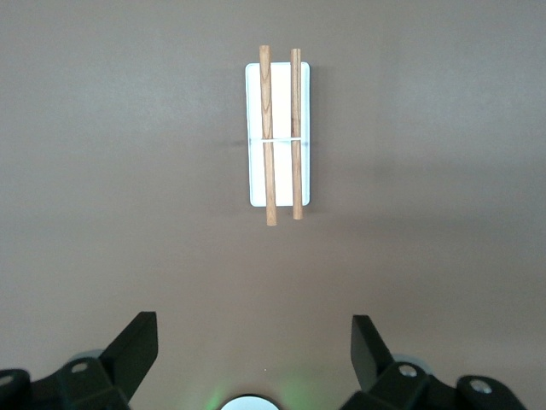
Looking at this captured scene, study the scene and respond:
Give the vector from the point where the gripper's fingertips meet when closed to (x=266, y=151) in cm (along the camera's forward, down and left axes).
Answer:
(28.9, -14.0, 0.2)

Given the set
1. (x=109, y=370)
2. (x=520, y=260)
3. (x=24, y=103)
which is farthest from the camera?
(x=520, y=260)

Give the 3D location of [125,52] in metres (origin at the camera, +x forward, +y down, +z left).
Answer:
(0.546, -0.260, 0.250)

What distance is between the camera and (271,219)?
47.8cm

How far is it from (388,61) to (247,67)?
234mm

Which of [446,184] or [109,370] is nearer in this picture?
[109,370]

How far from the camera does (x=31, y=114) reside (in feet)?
1.867

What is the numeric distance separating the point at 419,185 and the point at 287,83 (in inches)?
11.64

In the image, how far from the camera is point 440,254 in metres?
0.623

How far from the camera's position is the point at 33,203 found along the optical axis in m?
0.606

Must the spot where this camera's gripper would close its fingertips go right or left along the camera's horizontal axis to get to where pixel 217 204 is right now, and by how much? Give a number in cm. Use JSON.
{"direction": "left", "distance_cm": 9.5}

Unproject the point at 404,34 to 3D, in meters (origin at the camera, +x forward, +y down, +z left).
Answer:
(0.538, -0.285, -0.212)

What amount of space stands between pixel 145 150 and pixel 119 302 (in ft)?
1.005

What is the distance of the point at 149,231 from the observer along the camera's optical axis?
61.7 cm

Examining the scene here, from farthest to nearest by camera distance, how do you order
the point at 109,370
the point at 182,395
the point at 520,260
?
the point at 182,395 → the point at 520,260 → the point at 109,370

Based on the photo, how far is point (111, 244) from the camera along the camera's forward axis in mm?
623

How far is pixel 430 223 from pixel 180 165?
1.536 ft

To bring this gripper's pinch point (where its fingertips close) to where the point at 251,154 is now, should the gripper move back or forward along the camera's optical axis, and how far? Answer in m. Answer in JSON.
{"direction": "forward", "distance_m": 0.410}

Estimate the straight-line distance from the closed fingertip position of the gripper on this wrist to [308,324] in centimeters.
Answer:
52.7

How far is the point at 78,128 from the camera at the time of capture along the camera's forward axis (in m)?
0.575

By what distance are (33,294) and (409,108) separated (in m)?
0.790

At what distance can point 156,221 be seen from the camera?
613 mm

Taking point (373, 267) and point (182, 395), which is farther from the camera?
point (182, 395)

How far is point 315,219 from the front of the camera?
609mm

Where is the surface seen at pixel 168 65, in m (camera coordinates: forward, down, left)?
(0.551, -0.240, 0.179)

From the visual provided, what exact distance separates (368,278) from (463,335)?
0.776 feet
